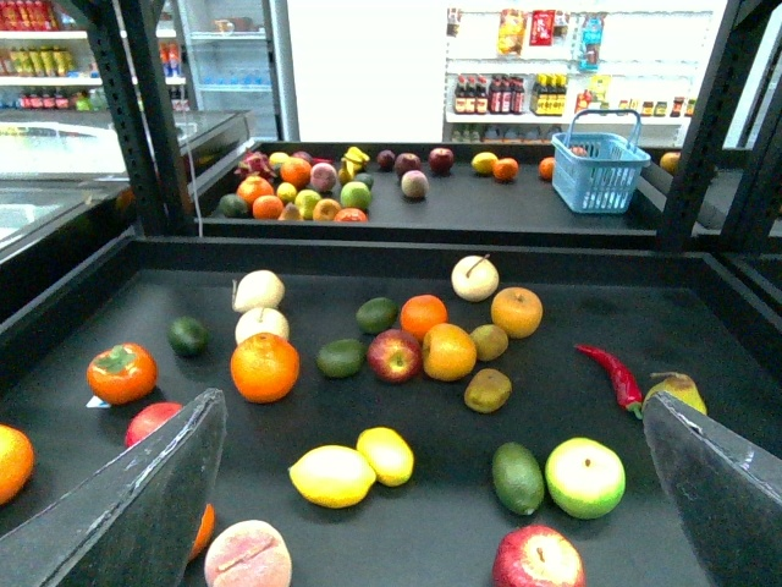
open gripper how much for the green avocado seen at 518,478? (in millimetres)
55
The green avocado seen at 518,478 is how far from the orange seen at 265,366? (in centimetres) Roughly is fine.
36
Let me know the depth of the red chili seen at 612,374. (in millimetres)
727
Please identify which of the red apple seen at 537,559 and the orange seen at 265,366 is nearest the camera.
red apple
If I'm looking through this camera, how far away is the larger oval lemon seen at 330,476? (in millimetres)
537
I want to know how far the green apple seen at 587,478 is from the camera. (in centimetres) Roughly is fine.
52
